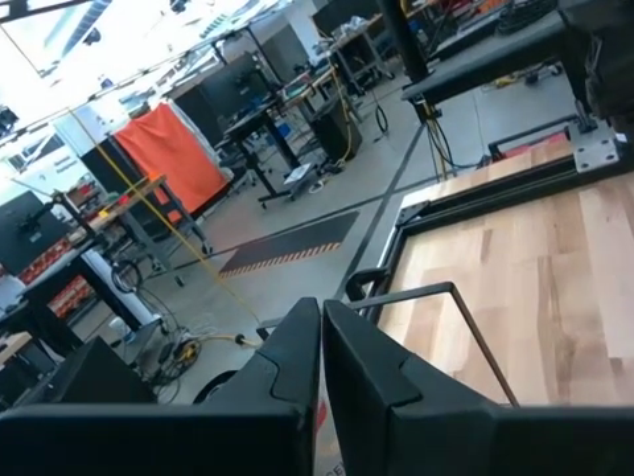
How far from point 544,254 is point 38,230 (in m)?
3.242

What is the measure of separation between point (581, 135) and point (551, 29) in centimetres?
29.4

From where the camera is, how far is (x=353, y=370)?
0.075 metres

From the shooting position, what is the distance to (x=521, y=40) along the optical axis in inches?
36.64

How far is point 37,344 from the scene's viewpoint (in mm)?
2607

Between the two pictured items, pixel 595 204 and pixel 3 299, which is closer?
pixel 595 204

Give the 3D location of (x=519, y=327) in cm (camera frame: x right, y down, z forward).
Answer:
(22.6, 10.0, 49.7)

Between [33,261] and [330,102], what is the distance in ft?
11.195

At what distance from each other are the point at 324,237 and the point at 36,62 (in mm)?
3817

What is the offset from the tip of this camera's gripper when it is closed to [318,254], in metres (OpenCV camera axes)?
(0.005, 0.101, 3.017)

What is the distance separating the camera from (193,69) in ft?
17.690

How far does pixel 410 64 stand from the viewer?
1.137m

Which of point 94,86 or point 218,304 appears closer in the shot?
point 218,304

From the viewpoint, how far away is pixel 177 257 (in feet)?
16.315

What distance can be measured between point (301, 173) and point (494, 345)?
14.424 ft

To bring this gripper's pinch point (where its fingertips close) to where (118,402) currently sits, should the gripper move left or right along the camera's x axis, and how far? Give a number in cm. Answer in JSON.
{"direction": "left", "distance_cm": 110.3}

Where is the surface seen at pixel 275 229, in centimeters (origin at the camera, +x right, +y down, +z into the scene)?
(-41.5, -8.2, 415.9)

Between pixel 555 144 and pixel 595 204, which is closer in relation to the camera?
pixel 595 204

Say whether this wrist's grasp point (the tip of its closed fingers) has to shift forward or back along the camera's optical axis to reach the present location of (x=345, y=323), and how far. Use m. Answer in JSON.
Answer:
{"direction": "back", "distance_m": 0.020}

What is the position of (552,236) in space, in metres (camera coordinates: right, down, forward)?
(0.312, -0.002, 0.594)

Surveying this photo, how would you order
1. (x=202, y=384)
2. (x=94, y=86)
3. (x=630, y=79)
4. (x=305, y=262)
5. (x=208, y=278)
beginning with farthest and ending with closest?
(x=94, y=86) → (x=208, y=278) → (x=305, y=262) → (x=202, y=384) → (x=630, y=79)

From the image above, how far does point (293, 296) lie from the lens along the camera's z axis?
278.8cm

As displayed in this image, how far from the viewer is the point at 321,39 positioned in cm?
541.4

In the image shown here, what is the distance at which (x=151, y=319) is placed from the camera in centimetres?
345.5

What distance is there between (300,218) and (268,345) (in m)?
3.963

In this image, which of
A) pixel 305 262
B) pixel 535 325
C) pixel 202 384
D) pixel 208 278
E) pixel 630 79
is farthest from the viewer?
pixel 208 278

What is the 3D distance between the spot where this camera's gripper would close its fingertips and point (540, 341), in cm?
43.4
